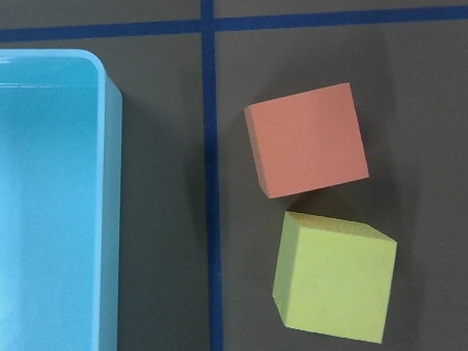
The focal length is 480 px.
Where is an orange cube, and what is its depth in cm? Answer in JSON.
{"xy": [307, 143], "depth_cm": 29.6}
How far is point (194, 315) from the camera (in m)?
0.358
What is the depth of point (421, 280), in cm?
34.9
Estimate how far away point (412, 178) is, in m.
0.348
